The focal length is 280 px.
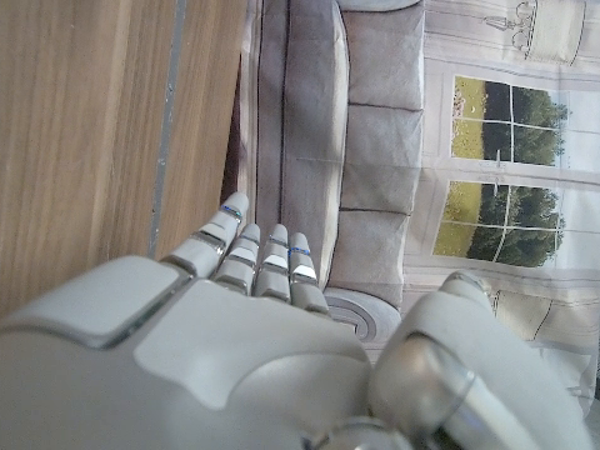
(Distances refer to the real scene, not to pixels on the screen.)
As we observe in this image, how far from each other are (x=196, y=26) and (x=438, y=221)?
0.494m

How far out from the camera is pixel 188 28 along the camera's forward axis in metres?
0.297

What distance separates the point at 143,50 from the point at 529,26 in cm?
70.3

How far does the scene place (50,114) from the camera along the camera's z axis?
157 mm

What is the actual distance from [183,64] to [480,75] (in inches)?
21.47

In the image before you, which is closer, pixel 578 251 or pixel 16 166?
pixel 16 166

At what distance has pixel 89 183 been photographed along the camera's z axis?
0.622 feet

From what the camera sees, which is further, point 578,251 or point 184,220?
point 578,251

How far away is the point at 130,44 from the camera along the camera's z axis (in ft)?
0.692

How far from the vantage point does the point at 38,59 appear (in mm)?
147

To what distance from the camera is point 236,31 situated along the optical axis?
0.477m

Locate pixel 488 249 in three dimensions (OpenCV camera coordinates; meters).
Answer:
(0.395, 0.047, 0.545)

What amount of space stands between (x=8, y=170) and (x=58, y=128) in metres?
0.034

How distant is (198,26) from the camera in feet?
1.049

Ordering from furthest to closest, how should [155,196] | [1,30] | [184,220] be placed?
[184,220], [155,196], [1,30]

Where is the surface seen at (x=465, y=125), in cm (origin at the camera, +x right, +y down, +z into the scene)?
(32.6, -18.0, 52.2)

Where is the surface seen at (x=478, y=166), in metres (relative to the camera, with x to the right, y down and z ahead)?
(0.352, -0.105, 0.519)

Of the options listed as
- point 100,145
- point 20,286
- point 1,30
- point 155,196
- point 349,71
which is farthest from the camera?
point 349,71

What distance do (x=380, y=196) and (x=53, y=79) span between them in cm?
49.0

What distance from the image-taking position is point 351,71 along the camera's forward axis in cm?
51.3

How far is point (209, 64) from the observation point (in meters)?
0.370

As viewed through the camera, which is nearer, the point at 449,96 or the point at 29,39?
the point at 29,39

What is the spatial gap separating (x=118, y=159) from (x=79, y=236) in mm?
57
